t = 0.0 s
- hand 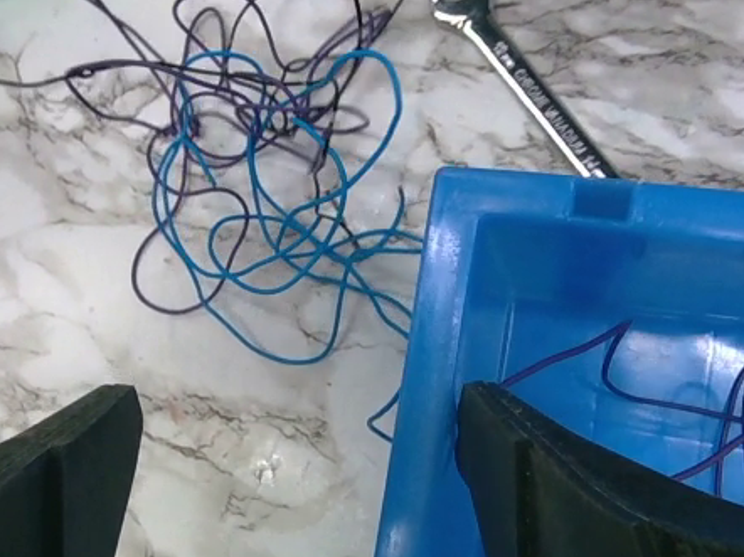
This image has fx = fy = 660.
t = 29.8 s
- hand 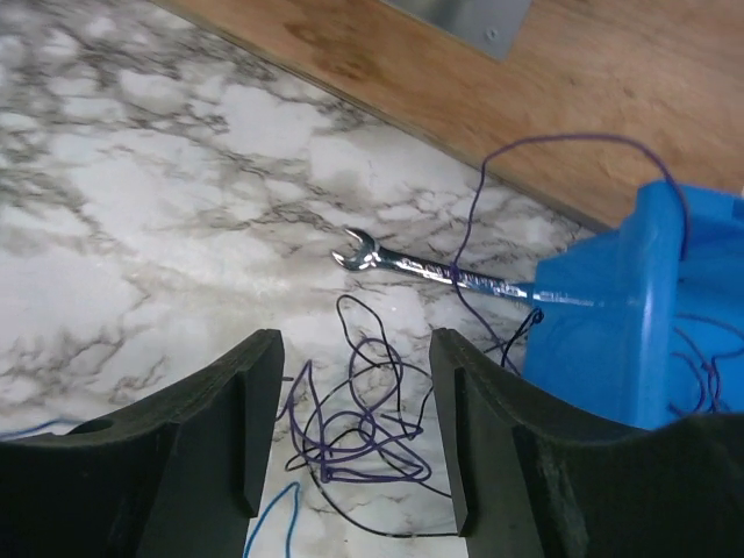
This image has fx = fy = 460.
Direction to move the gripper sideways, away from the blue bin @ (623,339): left.
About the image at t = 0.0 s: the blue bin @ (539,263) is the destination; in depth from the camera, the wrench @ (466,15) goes closer
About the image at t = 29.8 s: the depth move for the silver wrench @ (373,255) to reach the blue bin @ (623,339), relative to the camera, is closer
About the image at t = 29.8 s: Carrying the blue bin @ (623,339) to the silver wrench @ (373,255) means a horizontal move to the left in the frame.
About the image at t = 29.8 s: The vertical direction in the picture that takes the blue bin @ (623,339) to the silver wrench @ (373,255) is up.
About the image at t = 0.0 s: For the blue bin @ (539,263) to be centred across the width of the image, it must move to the left.
